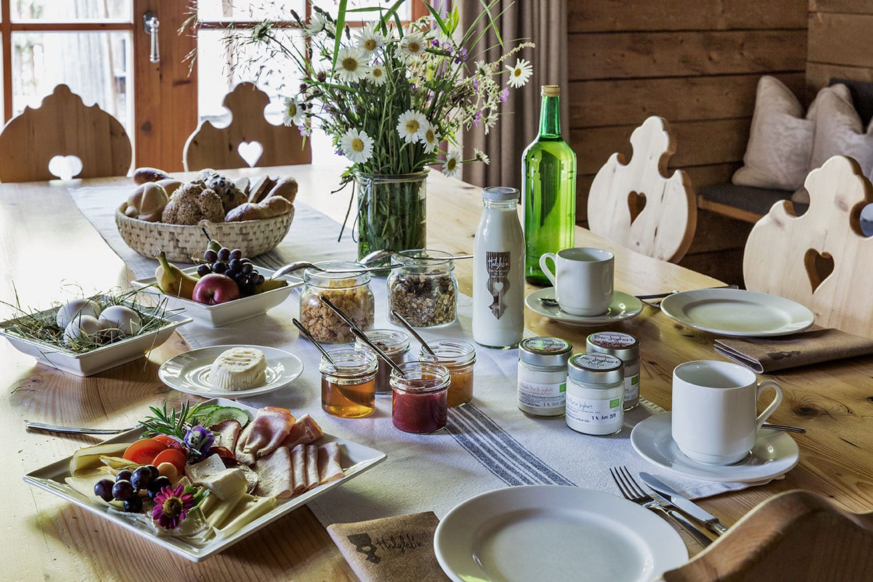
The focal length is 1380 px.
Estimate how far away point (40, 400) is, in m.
1.552
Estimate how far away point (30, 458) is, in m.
1.416
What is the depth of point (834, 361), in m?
1.666
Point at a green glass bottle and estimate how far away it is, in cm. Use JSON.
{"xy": [548, 190], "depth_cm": 193.1}
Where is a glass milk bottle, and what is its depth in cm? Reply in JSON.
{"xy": [499, 272], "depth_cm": 165.1}
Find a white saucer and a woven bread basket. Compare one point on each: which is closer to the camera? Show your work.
White saucer: at (742, 472), depth: about 135.5 cm
Woven bread basket: at (196, 237), depth: about 203.8 cm
Comparison: 135.5 < 203.8
Closer: white saucer
